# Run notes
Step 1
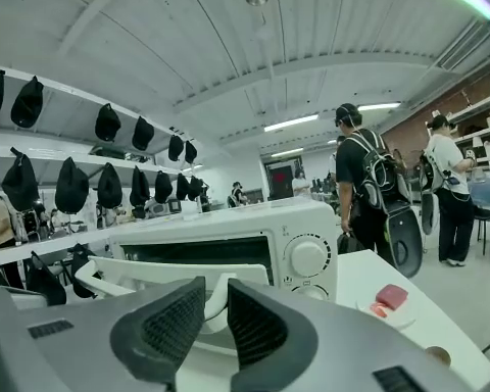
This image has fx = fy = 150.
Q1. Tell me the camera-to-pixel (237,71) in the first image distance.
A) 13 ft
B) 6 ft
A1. B

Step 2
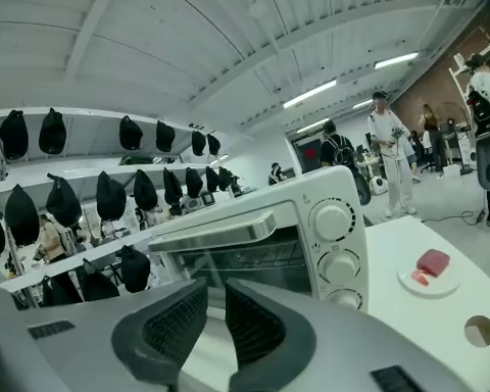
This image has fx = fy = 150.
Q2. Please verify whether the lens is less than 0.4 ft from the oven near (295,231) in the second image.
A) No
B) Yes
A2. A

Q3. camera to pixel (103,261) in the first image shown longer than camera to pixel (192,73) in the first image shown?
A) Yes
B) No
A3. B

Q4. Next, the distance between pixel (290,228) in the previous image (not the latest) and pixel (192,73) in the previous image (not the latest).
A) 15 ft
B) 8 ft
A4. B

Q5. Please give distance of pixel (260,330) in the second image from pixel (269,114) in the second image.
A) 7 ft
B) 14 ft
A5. B

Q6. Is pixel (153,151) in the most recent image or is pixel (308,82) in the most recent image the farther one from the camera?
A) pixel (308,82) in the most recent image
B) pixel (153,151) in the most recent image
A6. A

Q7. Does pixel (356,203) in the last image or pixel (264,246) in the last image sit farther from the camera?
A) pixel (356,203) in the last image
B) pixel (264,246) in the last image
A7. B

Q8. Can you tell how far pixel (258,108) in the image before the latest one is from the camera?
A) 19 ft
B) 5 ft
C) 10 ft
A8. C

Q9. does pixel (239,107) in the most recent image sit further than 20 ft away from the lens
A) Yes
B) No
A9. B

